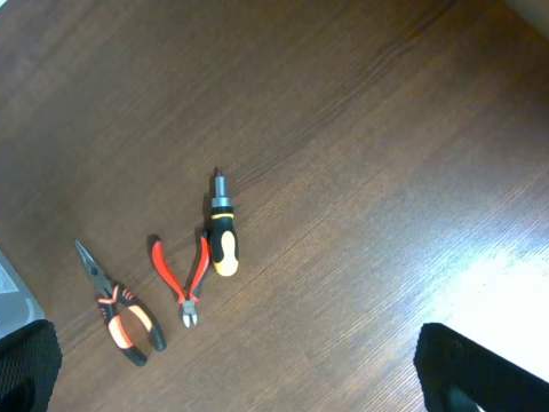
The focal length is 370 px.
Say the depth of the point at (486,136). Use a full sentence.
The camera is separated from the point at (486,136) by 42.8 cm.
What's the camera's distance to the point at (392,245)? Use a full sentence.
Looking through the camera, the point at (392,245) is about 42.1 cm away.
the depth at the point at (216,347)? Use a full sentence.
The estimated depth of the point at (216,347) from the camera is 41.7 cm.
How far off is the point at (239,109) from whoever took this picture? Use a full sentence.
The point at (239,109) lies at roughly 44.0 cm from the camera.
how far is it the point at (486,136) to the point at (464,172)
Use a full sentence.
The segment joining the point at (486,136) and the point at (464,172) has a length of 4.6 cm.
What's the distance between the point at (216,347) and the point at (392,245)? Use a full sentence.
As the crow flies, the point at (216,347) to the point at (392,245) is 22.7 cm.
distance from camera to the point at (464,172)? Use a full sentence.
The z-distance from the camera to the point at (464,172) is 42.6 cm.
